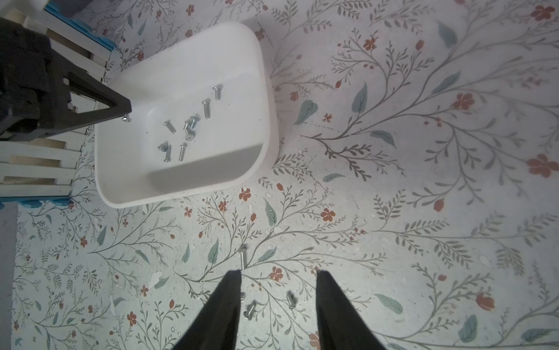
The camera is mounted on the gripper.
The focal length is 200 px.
Query: Teleop check — nudging the hand 20 centimeters forward, would it still be short of the short screw seen at [290, 294]? Reply YES or NO.
Result: NO
Query: Before grasping the short screw seen at [290, 294], should you move the gripper right? Reply YES or NO.
Result: YES
Query: As seen by the hand camera, should the hand move up or down to line up on the short screw seen at [290, 294]?
Result: down
